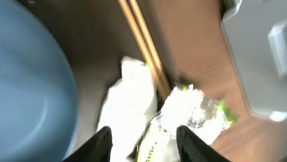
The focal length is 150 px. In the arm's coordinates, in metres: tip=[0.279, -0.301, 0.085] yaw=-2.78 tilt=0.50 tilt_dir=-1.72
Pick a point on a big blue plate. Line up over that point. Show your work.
Big blue plate: at (31, 90)
Where the gripper would land: (126, 109)
Gap right in the image ≈ -0.103 m
Gap up in the image ≈ 0.022 m
Image right, in the arm's axes = (cos(yaw), sin(yaw)) = (cos(-2.78), sin(-2.78)) = (-0.935, -0.354)
Image up, in the arm's axes = (-sin(yaw), cos(yaw)) = (0.354, -0.935)
Move = gap right * image right + gap up * image up = -0.103 * (-0.935, -0.354) + 0.022 * (0.354, -0.935) = (0.104, 0.016) m
Goal = tip + move = (0.279, -0.301) + (0.104, 0.016) = (0.383, -0.285) m
Distance to move = sqrt(0.104^2 + 0.016^2) = 0.105 m
Lined up already (within 0.02 m)? 0.105 >= 0.02, so no
